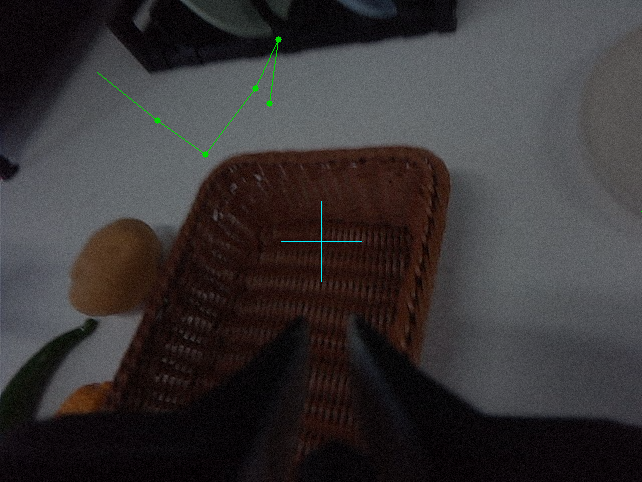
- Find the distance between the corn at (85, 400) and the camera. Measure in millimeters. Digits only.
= 325
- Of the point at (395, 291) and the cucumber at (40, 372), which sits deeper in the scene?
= cucumber at (40, 372)
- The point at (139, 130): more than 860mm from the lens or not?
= No
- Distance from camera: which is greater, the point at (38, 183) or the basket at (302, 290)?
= point at (38, 183)
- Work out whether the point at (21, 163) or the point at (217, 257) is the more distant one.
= point at (21, 163)
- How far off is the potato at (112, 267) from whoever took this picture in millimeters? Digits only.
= 356
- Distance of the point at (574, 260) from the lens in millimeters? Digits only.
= 290
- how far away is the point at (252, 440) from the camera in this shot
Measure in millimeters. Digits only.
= 69
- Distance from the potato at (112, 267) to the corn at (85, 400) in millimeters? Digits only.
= 98
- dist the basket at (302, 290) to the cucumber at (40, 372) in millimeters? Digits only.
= 248
